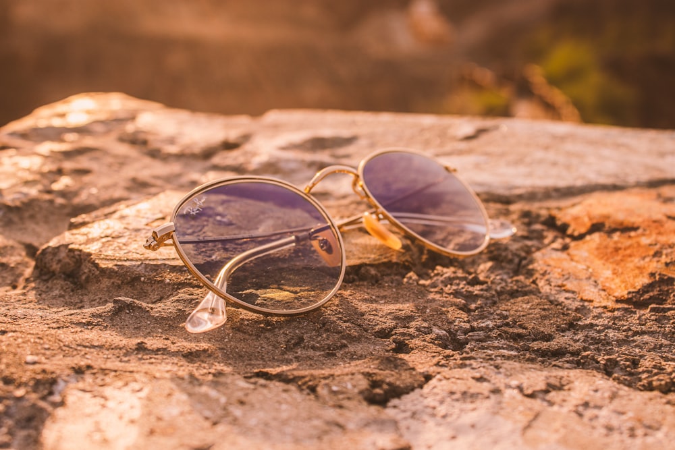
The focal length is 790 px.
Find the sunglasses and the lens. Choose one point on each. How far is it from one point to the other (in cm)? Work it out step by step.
Sunglasses: pixel (306, 241), depth ≈ 24.5 cm
Lens: pixel (260, 244), depth ≈ 24.0 cm
Offset across the image ≈ 1.4 cm
Depth offset = 24.5 − 24.0 = 0.5 cm
Straight-line distance = √(offset across the image² + depth offset²) = √(1.4² + 0.5²) = 1.5 cm
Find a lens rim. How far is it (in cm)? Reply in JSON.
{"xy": [231, 297], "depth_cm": 21.9}
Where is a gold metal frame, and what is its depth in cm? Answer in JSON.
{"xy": [320, 175], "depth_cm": 26.0}
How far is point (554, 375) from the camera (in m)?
0.205
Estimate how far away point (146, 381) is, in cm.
19.5
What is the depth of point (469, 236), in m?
0.273
